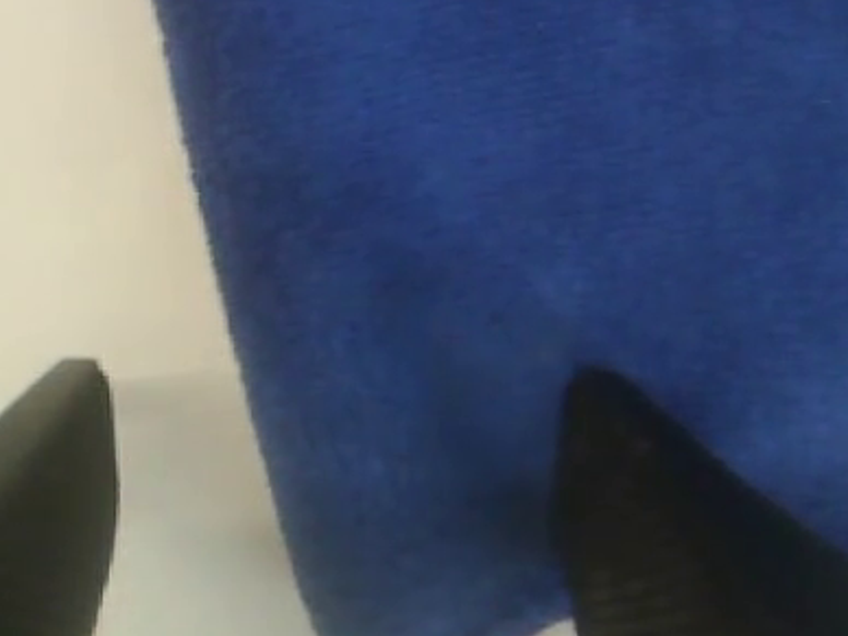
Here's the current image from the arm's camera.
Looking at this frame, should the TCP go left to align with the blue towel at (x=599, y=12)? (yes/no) no
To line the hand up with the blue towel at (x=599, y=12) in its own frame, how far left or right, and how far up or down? Shift 2.8 centimetres right and 4.7 centimetres up.
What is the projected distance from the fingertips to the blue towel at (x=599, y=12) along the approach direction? About 1.0 centimetres, forward only.
